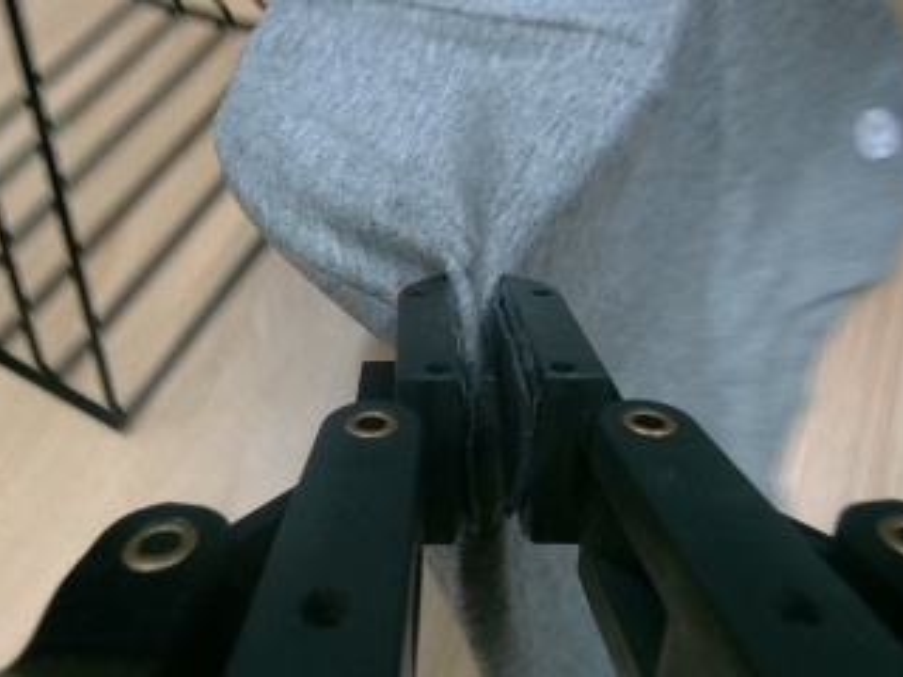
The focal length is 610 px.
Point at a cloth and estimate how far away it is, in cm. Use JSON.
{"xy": [512, 173], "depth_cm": 13.1}
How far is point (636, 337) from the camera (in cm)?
18.0
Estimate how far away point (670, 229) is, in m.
0.191
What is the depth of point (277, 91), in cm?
15.1
